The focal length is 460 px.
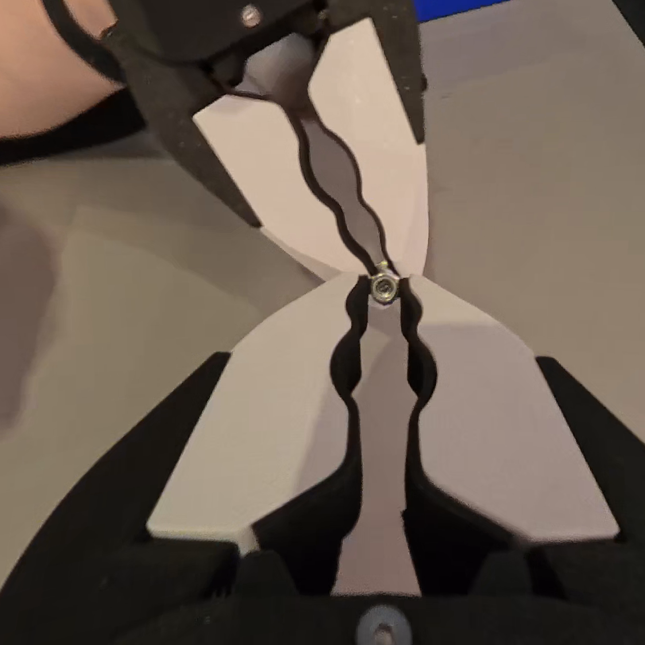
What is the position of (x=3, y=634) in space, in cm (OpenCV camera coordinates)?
(-3.5, 3.5, 5.8)

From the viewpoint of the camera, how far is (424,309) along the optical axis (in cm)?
10.7

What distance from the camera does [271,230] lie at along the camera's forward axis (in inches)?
6.51

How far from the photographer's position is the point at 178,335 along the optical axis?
0.32 meters

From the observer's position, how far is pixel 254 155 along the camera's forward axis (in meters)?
0.16

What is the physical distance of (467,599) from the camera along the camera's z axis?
0.167 feet

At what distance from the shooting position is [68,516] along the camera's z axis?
0.230ft

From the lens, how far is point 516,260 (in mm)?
297

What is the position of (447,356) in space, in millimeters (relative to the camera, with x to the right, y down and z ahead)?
(26, 7, 92)

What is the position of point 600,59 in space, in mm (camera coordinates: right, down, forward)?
(229, -216, 346)

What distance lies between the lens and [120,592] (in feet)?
0.20

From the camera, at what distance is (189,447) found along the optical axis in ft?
0.26
